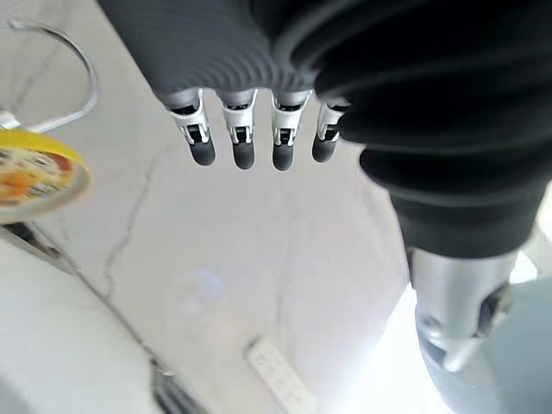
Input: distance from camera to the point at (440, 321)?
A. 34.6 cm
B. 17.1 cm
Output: B
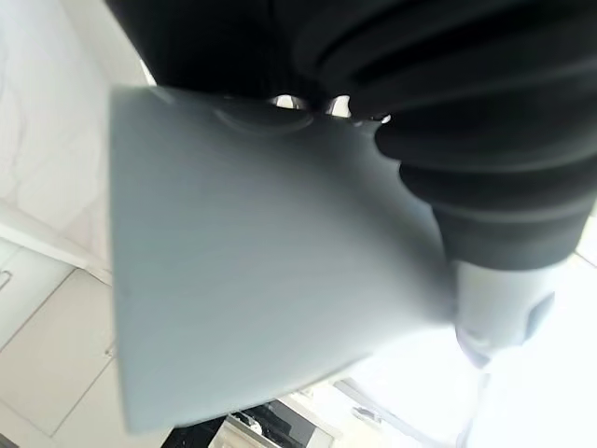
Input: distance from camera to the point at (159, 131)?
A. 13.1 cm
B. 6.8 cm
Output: B
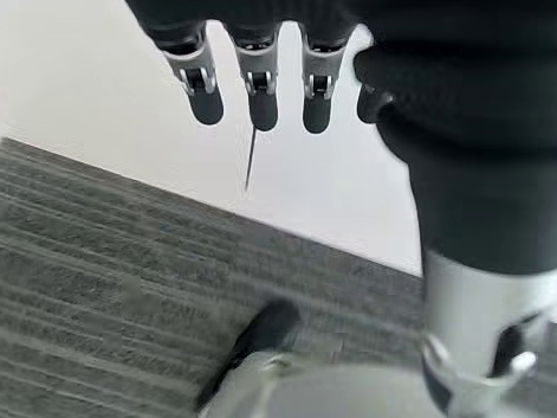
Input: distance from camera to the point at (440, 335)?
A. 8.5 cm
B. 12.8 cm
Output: A
